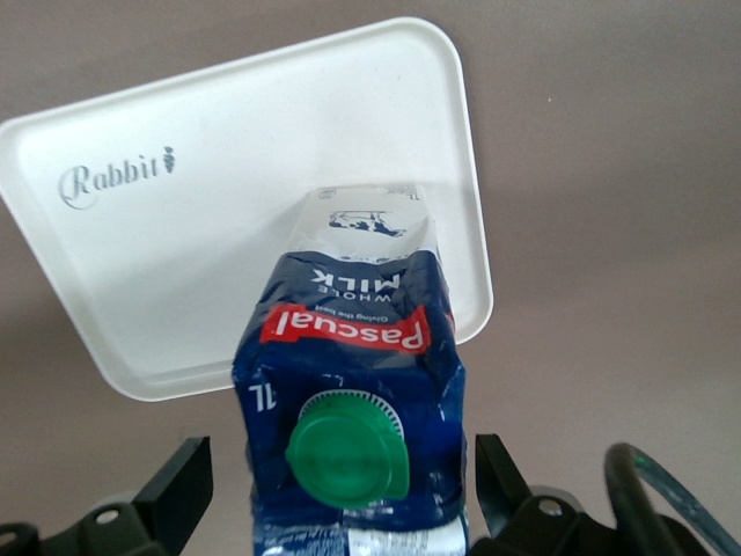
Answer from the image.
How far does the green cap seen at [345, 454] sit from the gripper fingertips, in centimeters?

The green cap seen at [345, 454] is 4 cm away.

